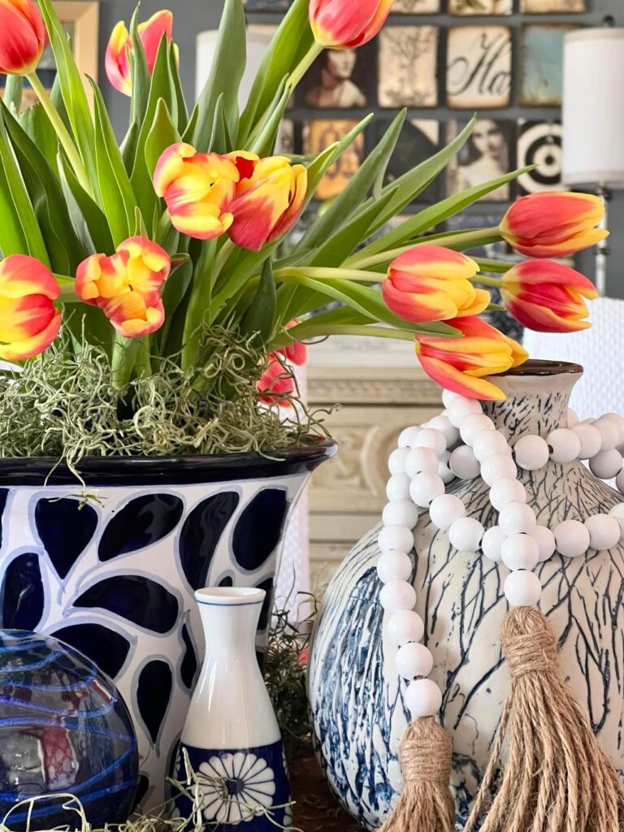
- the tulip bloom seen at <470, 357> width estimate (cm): 5
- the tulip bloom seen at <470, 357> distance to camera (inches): 34
